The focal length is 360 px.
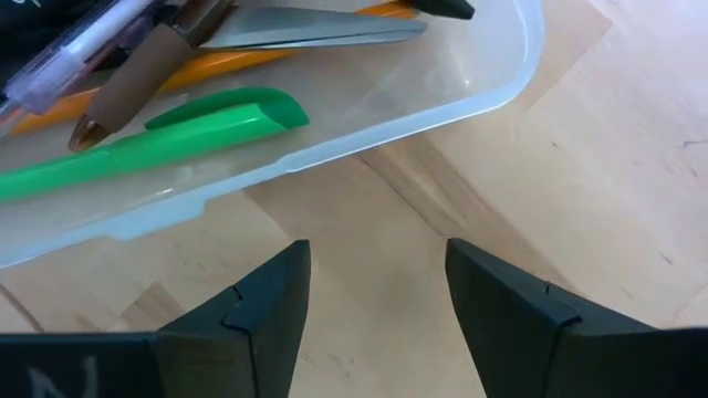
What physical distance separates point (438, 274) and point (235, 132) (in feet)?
0.270

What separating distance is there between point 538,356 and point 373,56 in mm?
103

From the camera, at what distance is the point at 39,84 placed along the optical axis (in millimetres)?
106

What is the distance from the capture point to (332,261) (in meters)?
0.123

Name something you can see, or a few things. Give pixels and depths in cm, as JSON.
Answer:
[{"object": "orange pencil", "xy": [221, 67], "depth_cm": 12.2}, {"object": "green pen", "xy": [166, 139], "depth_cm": 11.6}]

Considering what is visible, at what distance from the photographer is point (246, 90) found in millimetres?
124

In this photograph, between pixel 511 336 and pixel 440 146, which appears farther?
pixel 440 146

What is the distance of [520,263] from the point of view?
0.396ft

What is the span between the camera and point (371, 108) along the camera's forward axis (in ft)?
0.412

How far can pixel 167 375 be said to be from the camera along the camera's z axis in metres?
0.035

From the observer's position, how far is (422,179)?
0.124m

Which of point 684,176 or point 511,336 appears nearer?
point 511,336

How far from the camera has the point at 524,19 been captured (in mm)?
125

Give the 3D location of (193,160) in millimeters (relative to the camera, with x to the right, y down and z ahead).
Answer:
(-56, -13, 127)

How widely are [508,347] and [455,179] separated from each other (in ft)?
0.202

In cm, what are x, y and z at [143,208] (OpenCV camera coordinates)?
(-7.4, 0.4, 12.7)

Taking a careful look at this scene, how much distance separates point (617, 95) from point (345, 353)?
0.420 feet
